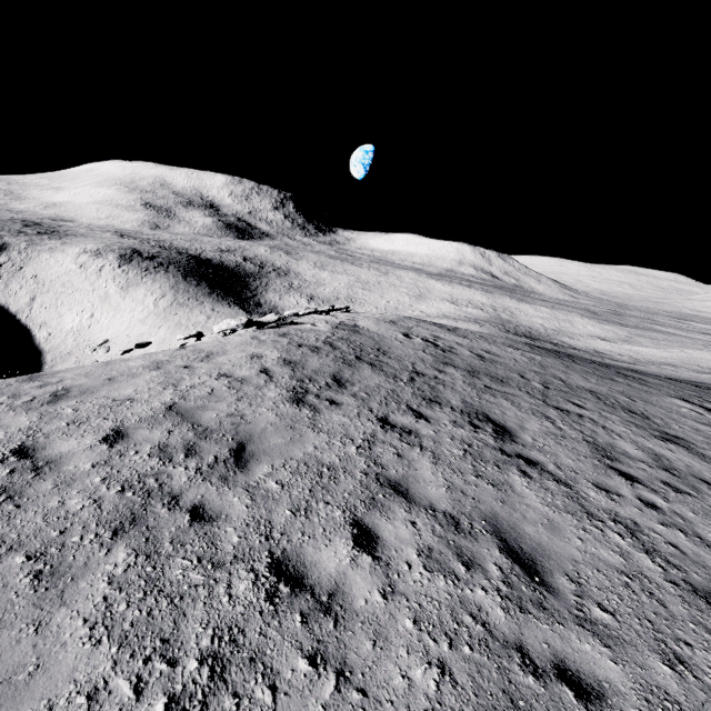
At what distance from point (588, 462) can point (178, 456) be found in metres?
7.66

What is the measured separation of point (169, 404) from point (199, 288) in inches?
2789

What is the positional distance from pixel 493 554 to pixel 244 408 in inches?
196

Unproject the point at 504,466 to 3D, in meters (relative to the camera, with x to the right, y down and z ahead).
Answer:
(2.76, 2.04, 6.55)

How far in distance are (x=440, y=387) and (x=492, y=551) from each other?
6072mm

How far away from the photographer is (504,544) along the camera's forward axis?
4.62 metres

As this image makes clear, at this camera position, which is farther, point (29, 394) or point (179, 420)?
point (29, 394)

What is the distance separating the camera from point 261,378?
8766 millimetres

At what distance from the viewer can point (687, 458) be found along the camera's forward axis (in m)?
8.27

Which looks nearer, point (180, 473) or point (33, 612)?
point (33, 612)

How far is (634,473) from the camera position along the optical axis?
7105mm

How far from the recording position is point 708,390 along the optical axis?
728 inches

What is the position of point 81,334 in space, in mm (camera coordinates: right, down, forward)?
(-43450, -3261, 56406)

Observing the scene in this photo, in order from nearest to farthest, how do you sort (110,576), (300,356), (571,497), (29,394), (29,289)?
(110,576) → (571,497) → (29,394) → (300,356) → (29,289)

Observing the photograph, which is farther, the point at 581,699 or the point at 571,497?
the point at 571,497

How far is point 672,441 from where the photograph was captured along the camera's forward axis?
9141mm

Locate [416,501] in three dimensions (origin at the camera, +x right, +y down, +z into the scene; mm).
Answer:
(881, 2125, 5172)

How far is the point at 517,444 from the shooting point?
294 inches

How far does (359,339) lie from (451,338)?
582cm

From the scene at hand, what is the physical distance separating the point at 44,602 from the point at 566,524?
6162 mm

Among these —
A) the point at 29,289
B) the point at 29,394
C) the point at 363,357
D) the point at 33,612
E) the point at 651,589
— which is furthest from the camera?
the point at 29,289

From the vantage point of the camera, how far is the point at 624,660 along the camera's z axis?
341 centimetres

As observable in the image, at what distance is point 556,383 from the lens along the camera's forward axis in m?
12.7
